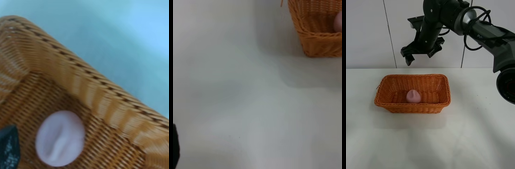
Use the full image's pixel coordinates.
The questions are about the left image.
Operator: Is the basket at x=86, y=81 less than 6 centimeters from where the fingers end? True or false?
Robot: False.
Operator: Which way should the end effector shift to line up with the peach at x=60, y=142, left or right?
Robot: It's left for the peach at x=60, y=142.
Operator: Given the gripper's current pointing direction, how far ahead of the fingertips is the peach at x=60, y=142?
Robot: The peach at x=60, y=142 is 126 millimeters ahead.
